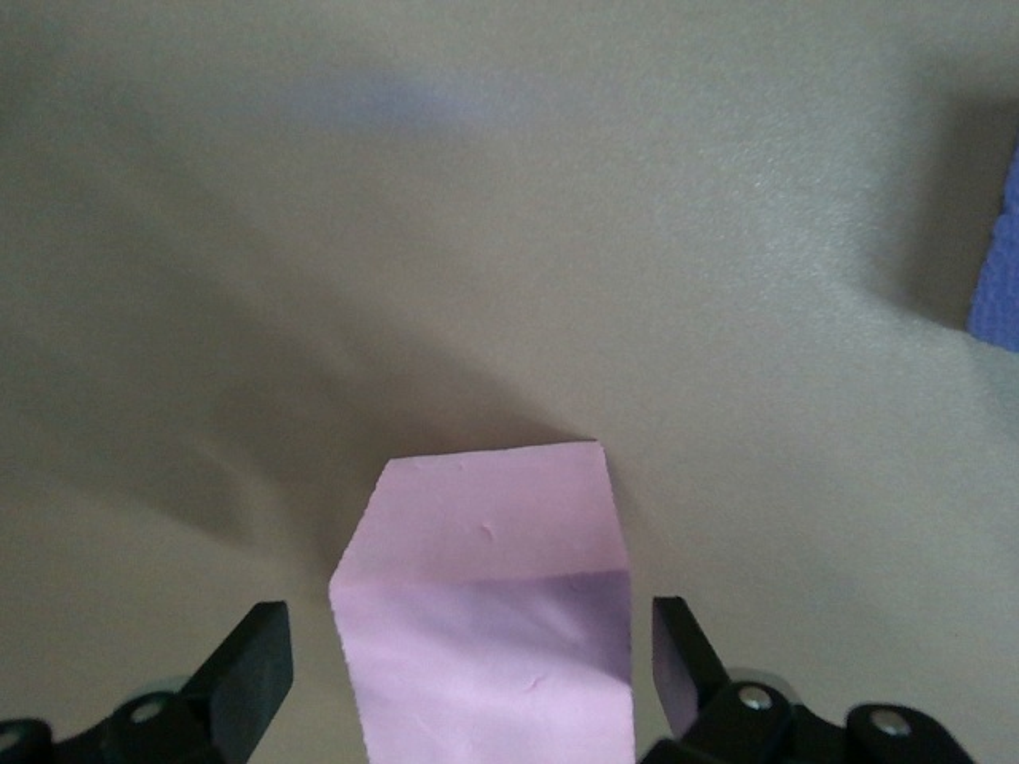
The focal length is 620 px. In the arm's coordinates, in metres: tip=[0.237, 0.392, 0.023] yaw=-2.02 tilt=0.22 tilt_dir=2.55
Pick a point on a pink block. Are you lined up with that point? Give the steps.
Pink block: pixel (486, 611)
Going straight down, the gripper lands at: (472, 608)
Error right in the picture ≈ 0.007 m
Error up in the picture ≈ 0.023 m
Picture right, in the arm's axes = (cos(yaw), sin(yaw)) = (cos(-2.02), sin(-2.02)) = (-0.434, -0.901)
Picture up, in the arm's axes = (-sin(yaw), cos(yaw)) = (0.901, -0.434)
Move = error right × picture right + error up × picture up = 0.007 × (-0.434, -0.901) + 0.023 × (0.901, -0.434) = (0.018, -0.016) m
New position = tip + move = (0.237, 0.392) + (0.018, -0.016) = (0.255, 0.376) m
Length of the move = √(0.018² + (-0.016)²) = 0.024 m
Lined up (within 0.02 m)? 0.024 ≥ 0.02, so no
